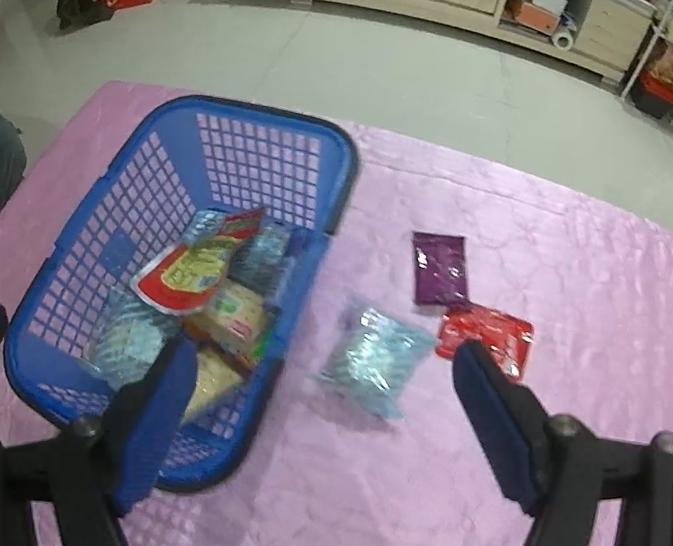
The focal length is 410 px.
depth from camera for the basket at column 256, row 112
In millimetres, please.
276 millimetres

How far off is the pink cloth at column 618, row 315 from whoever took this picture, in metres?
0.34 metres

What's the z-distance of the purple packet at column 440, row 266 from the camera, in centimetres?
35 centimetres

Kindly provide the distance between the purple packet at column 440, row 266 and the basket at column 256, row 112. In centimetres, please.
21 centimetres

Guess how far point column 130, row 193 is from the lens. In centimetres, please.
27 centimetres

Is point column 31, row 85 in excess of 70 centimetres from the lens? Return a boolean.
True

